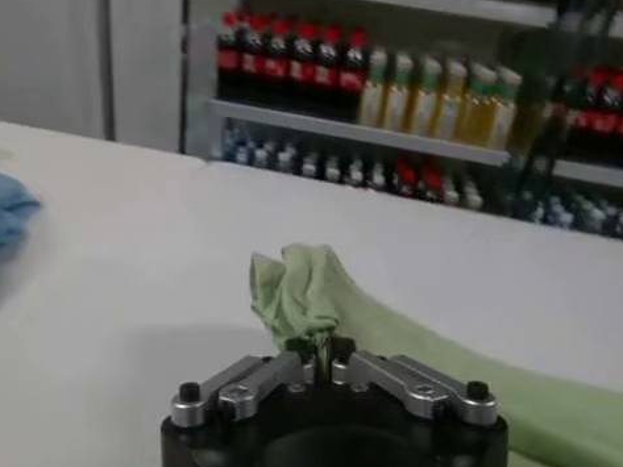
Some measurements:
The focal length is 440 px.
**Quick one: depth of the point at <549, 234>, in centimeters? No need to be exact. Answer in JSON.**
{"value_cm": 57}

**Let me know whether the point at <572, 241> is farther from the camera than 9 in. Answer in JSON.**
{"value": true}

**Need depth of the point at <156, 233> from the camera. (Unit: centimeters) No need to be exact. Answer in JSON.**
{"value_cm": 43}

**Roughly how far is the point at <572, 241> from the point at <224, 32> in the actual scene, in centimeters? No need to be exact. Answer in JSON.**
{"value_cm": 106}

